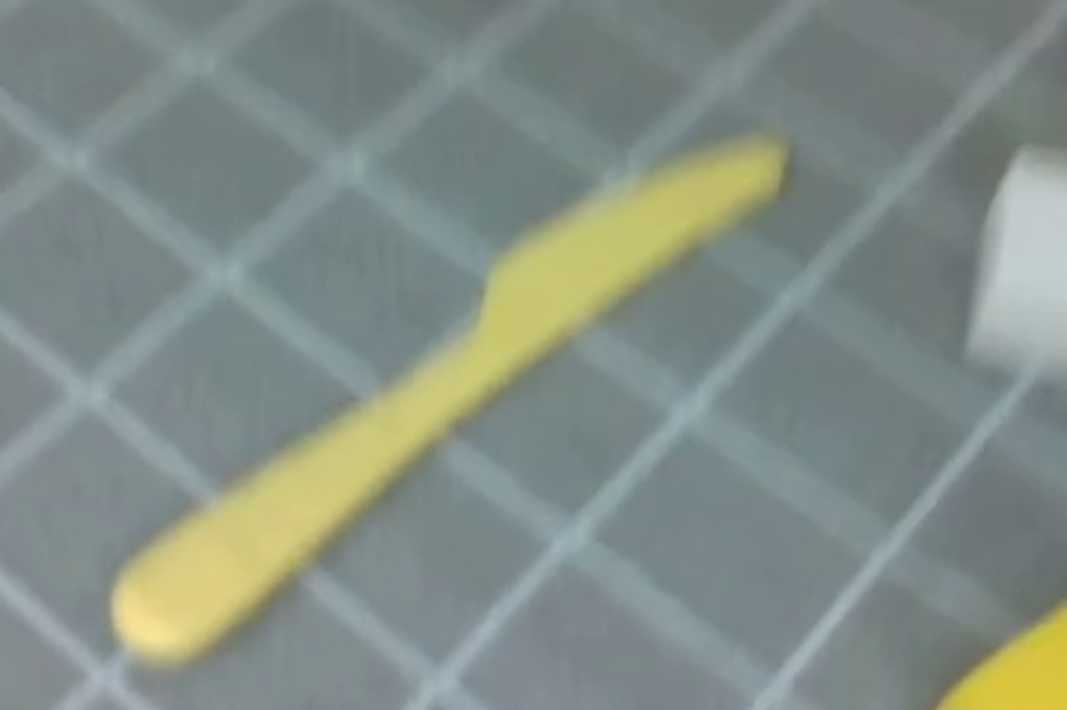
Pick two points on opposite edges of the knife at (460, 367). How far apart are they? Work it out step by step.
Real size ≈ 17.8 cm
Endpoints: (119, 642), (746, 137)
Size in the image = √((746 − 119)² + (642 − 137)²) = 805 px
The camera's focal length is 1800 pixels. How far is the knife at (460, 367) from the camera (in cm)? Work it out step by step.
Distance = focal length × real size ÷ size in the image = 1800 × 17.8 ÷ 805 = 39.8 cm
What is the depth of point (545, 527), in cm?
35.8
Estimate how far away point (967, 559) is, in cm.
35.5
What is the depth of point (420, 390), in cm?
36.9
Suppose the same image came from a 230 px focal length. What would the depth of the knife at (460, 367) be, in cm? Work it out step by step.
Distance = focal length × real size ÷ size in the image = 230 × 17.8 ÷ 805 = 5.1 cm
